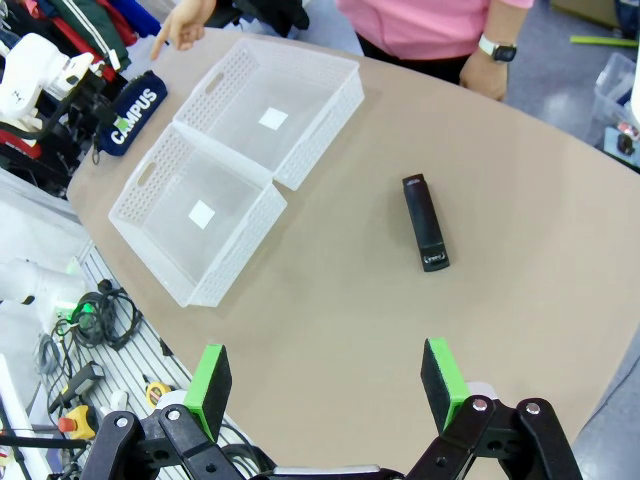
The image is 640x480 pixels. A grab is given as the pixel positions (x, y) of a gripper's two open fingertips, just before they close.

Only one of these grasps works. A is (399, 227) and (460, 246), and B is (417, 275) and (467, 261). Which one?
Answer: A

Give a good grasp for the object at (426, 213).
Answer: [[406, 230], [445, 219]]

